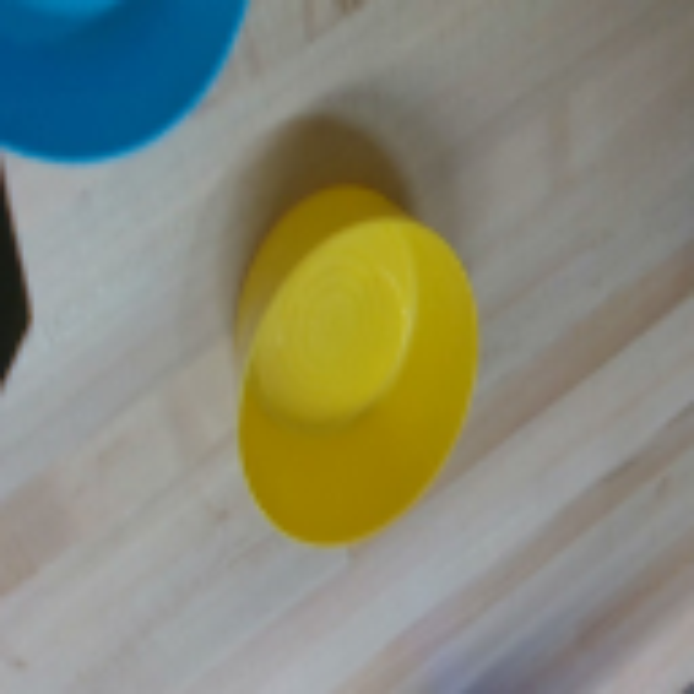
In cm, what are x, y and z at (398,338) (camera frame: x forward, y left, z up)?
(33.0, -2.5, 0.3)

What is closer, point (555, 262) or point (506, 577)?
point (555, 262)

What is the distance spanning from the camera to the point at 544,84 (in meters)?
0.32

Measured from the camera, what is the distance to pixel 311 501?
1.011ft

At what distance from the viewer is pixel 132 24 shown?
0.23 metres

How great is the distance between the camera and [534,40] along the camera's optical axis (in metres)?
0.30

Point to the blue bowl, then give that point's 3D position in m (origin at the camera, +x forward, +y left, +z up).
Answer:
(94,67), at (0.223, 0.083, 0.069)

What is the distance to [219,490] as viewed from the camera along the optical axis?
0.32 metres

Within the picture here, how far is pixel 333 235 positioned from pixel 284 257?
21 millimetres

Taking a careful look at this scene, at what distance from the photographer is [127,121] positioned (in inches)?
8.31

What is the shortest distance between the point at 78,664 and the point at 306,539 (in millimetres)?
129

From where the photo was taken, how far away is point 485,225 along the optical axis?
1.096ft

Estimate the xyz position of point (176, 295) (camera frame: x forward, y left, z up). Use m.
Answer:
(0.275, 0.070, 0.016)

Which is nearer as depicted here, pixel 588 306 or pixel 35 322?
pixel 35 322

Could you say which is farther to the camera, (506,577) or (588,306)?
(506,577)

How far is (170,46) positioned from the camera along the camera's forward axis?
221 millimetres

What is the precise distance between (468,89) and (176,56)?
13.7 cm

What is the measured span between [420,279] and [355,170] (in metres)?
0.05
